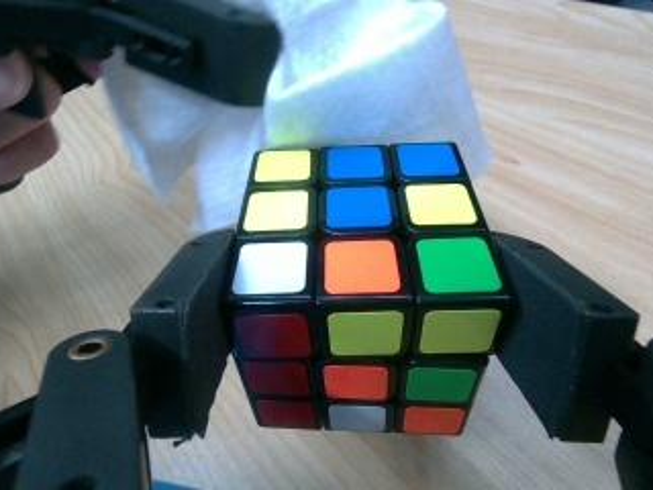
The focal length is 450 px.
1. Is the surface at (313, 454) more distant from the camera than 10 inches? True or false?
False
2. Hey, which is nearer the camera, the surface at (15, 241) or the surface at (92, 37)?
surface at (92, 37)
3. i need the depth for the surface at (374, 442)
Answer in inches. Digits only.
6.6
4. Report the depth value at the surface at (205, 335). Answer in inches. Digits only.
2.7
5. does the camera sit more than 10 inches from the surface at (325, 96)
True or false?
False
